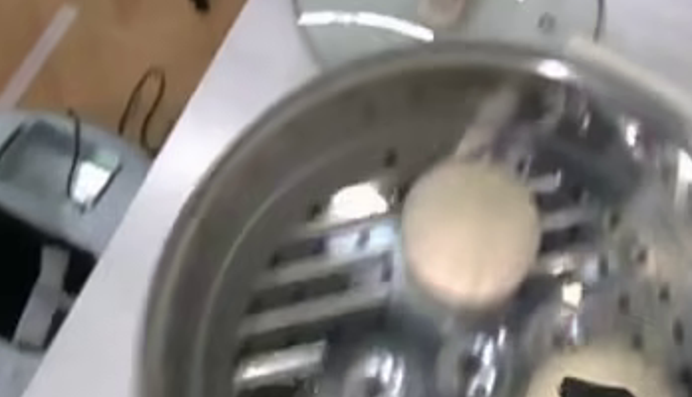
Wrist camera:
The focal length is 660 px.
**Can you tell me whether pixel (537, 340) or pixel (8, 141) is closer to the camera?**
Pixel (537, 340) is nearer the lens.

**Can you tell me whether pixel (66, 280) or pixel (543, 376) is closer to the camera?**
Pixel (543, 376) is nearer the lens.

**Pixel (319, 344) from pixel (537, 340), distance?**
About 116 mm, straight-line.

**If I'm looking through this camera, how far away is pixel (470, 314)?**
Estimated at 346 mm.

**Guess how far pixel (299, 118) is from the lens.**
324 mm.

